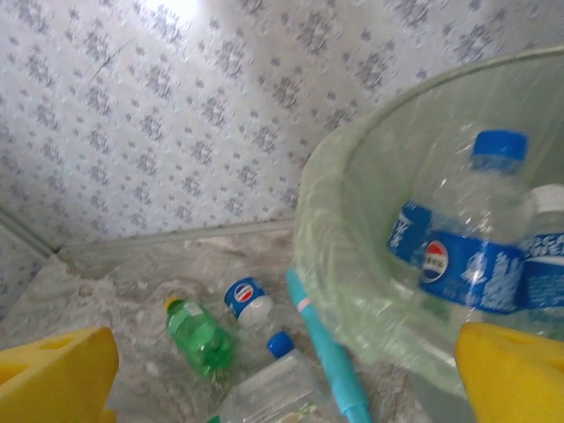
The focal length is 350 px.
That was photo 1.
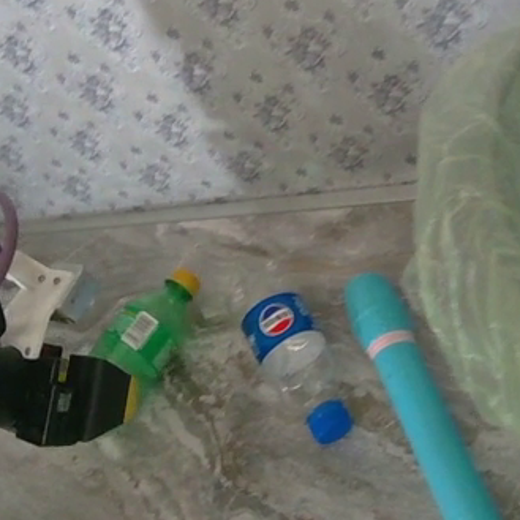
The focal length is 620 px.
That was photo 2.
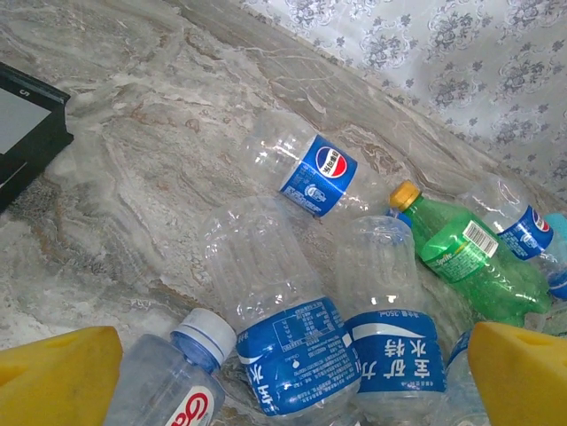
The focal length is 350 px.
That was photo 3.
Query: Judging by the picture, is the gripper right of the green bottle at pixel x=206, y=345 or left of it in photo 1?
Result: Right.
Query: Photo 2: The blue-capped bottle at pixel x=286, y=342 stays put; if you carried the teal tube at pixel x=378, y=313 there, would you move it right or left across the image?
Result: Left.
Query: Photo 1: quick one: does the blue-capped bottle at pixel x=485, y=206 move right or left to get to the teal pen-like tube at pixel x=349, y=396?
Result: Left.
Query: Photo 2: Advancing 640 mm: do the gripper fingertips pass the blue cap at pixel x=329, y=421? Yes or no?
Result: Yes.
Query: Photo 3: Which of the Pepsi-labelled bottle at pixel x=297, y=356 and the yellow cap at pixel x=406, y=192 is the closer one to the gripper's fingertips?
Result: The Pepsi-labelled bottle.
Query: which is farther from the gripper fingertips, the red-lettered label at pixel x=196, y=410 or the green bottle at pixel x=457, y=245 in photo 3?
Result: The green bottle.
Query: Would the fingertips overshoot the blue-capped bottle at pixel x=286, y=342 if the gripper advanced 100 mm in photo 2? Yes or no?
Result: No.
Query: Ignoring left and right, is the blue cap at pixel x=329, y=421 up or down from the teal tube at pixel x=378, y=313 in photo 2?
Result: Down.
